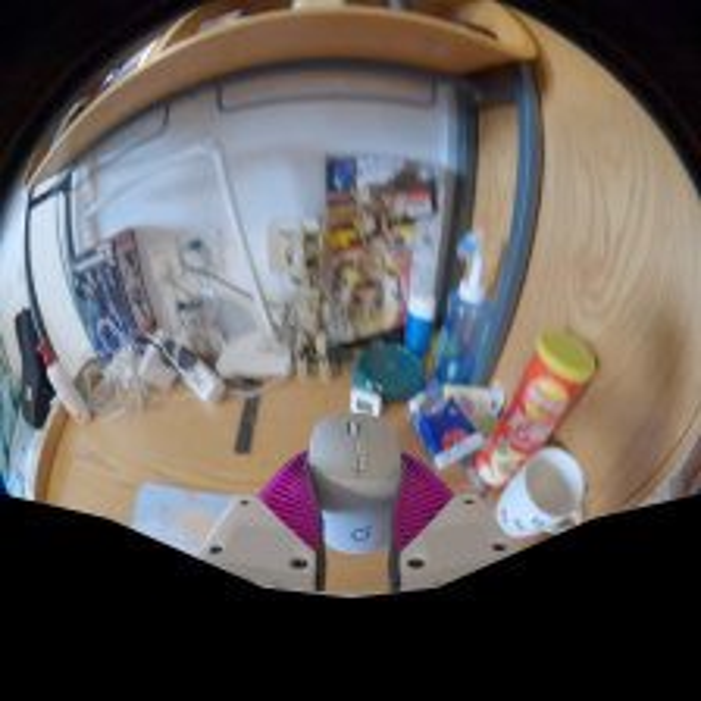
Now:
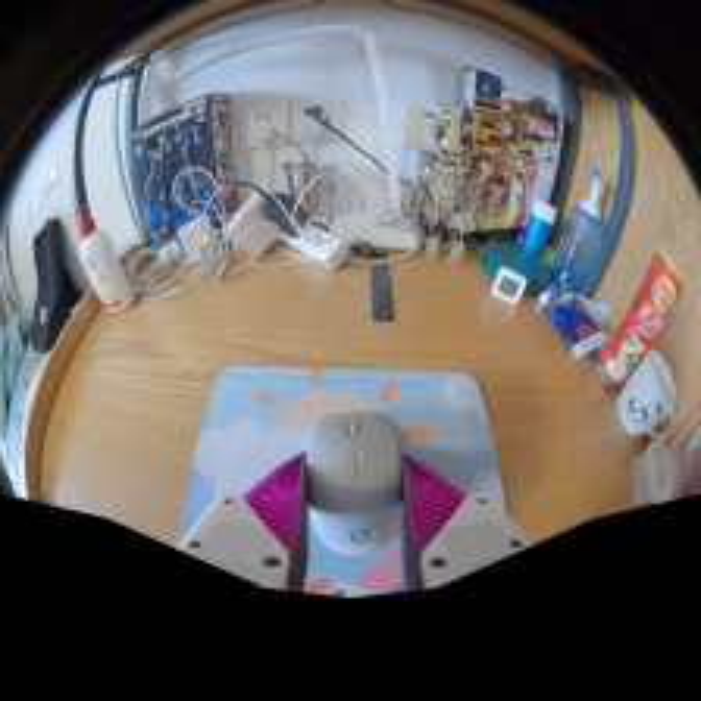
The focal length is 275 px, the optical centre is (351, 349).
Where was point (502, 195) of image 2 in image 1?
[375, 297]
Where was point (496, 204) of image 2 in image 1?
[370, 308]
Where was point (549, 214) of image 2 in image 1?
[424, 308]
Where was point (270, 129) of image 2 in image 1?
[166, 266]
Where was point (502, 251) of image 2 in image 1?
[373, 361]
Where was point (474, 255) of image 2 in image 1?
[347, 369]
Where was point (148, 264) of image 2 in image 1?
[98, 381]
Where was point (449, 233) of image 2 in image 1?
[314, 355]
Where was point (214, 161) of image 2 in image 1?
[128, 300]
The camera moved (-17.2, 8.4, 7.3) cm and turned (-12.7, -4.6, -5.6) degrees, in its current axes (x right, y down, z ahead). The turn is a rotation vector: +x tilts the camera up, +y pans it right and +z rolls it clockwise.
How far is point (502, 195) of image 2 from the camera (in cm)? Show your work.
Match in image 1: (375, 297)
Lens distortion: too large to triangulate
Depth ≈ 36.6 cm
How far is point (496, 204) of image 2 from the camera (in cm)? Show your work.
Match in image 1: (370, 308)
Lens distortion: too large to triangulate
Depth ≈ 38.3 cm
